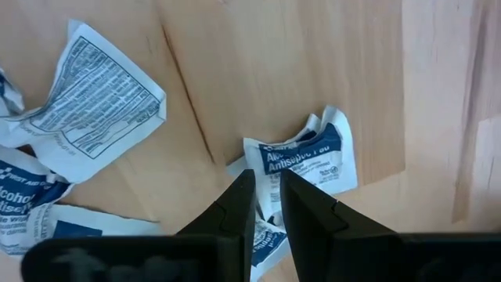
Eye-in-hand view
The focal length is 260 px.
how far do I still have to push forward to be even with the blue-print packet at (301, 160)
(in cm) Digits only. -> 0.9
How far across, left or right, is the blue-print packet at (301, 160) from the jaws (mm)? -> right 13
